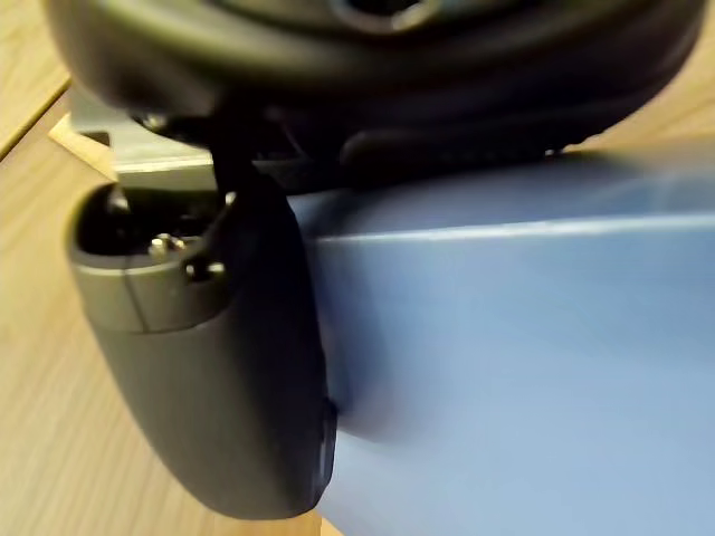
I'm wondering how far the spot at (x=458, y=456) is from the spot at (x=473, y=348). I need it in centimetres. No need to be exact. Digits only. 4
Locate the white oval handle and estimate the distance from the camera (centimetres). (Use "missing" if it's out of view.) missing
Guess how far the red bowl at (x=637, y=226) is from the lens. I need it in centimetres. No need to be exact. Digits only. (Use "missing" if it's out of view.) missing
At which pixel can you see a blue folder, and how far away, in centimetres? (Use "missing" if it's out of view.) (x=515, y=370), 7 cm
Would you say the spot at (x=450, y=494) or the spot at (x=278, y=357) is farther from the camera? spot at (x=450, y=494)
